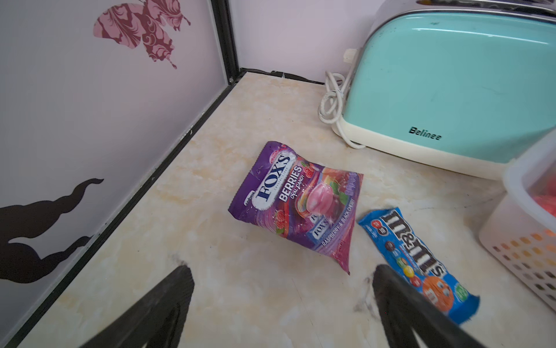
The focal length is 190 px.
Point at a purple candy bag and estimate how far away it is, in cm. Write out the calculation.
Pixel: (294, 205)
Edge pixels: (248, 172), (354, 223)
Span in pixels = sqrt((354 - 248)**2 + (223 - 172)**2) = 118 px
Real span ~ 15.3 cm
Distance = focal length * real span / span in pixels = 190 * 15.3 / 118 = 24.6 cm
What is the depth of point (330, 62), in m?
0.46
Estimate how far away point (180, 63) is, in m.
0.39
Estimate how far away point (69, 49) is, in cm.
23.4
